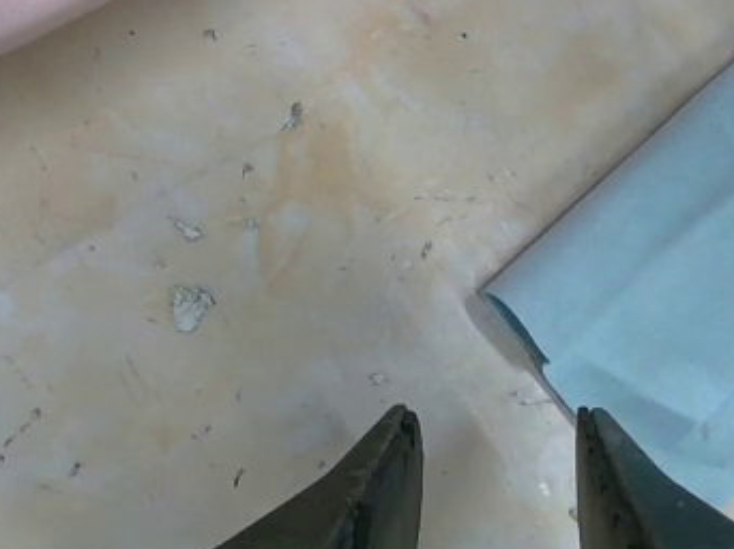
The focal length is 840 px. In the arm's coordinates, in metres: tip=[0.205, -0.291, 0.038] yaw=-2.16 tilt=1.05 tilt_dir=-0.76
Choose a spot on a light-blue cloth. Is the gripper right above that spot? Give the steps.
Light-blue cloth: at (709, 284)
Spot straight below the gripper: (466, 434)
Offset right in the picture ≈ 0.057 m
Offset up in the picture ≈ 0.034 m
Picture right, in the arm's axes = (cos(yaw), sin(yaw)) = (cos(-2.16), sin(-2.16)) = (-0.556, -0.831)
Picture up, in the arm's axes = (-sin(yaw), cos(yaw)) = (0.831, -0.556)
Move = offset right × picture right + offset up × picture up = 0.057 × (-0.556, -0.831) + 0.034 × (0.831, -0.556) = (-0.003, -0.066) m
Goal = tip + move = (0.205, -0.291) + (-0.003, -0.066) = (0.202, -0.357) m
Length of the move = √((-0.003)² + (-0.066)²) = 0.066 m
Lined up (within 0.02 m)? 0.066 ≥ 0.02, so no
